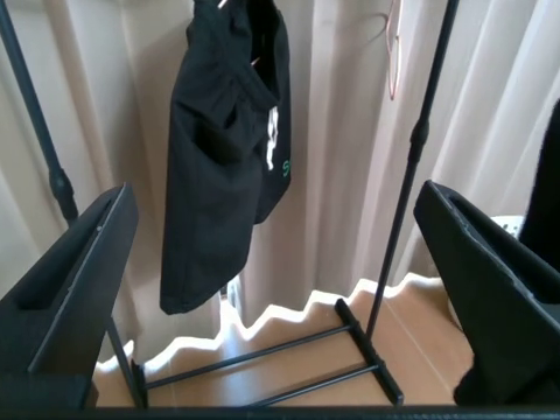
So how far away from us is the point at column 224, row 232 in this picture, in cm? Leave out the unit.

66.4

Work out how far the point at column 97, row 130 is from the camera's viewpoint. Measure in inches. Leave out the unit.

29.1

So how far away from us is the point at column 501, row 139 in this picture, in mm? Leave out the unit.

1229

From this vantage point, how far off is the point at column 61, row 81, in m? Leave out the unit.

0.705

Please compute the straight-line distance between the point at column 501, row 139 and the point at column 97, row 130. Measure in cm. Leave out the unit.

116.0

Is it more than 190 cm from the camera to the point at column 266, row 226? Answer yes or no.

no

